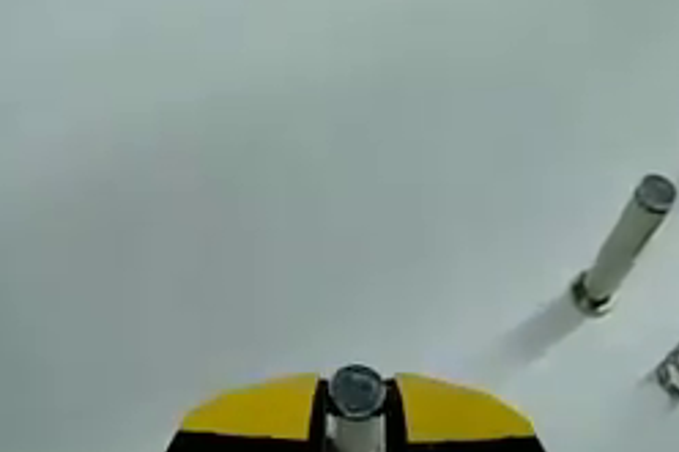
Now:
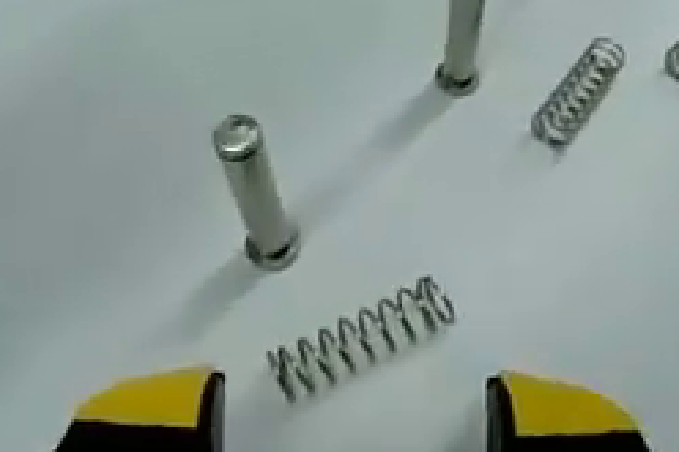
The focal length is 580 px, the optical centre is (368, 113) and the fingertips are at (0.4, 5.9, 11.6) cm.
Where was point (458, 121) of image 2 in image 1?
[582, 345]
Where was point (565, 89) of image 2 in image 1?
out of view
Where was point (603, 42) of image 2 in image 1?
out of view
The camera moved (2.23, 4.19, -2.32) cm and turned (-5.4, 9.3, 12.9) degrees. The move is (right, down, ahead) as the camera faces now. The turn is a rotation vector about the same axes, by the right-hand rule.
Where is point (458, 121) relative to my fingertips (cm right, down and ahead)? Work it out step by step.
Match in image 1: (582, 345)
Lens distortion: too large to triangulate
Depth ≈ 20.7 cm
Right of the camera = (x − centre x) × depth ÷ focal length = (458 − 368) × 20.7 ÷ 580 = 3.2 cm
Down from the camera = (y − centre y) × depth ÷ focal length = (121 − 113) × 20.7 ÷ 580 = 0.3 cm
Offset = (right, down, depth) − fingertips = (3.2, 0.3, 20.7) − (0.4, 5.9, 11.6) = (2.8, -5.6, 9.1) cm
If I closed now, would that point be between the fingertips? no
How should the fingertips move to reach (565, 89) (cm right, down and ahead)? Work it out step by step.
Match in image 1: out of view, so can't triangulate
Depth ≈ 20.8 cm
Right of the camera ≈ 7.4 cm
Down from the camera ≈ -0.9 cm
Offset = (right, down, depth) − fingertips = (7.4, -0.9, 20.8) − (0.4, 5.9, 11.6) = (7.0, -6.8, 9.2) cm
If I closed now, would that point be between the fingertips? no
